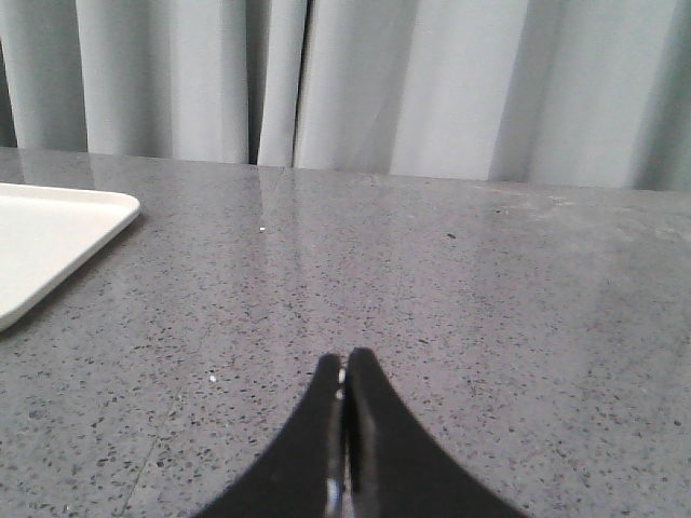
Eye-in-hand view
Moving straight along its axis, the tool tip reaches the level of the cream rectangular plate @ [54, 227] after 29.1 centimeters.
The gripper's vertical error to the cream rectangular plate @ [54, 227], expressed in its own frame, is 6.0 centimeters down.
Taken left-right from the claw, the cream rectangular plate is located 22.6 centimeters to the left.
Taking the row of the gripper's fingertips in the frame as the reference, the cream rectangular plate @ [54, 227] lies above it.
